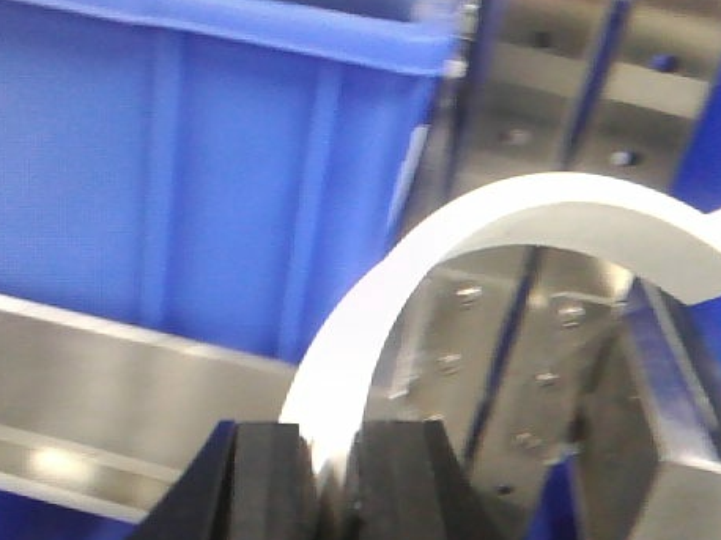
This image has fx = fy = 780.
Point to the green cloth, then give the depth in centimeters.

Not visible.

Seen from the camera, which is farther off, pixel (405, 277) or pixel (188, 172)?

Pixel (188, 172).

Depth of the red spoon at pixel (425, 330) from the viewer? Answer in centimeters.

Not found.

Taking 19 cm as the threshold, is pixel (556, 65) beyond it from the camera? Answer yes or no.

Yes.

Give a pixel on the blue bin, and its distance along the optical axis in centimeters.

(115, 128), 32 cm

